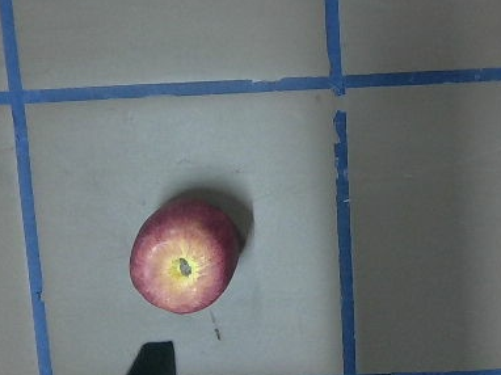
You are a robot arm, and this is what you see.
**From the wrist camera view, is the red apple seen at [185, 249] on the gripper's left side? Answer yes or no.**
Yes

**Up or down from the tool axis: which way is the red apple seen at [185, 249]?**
Down

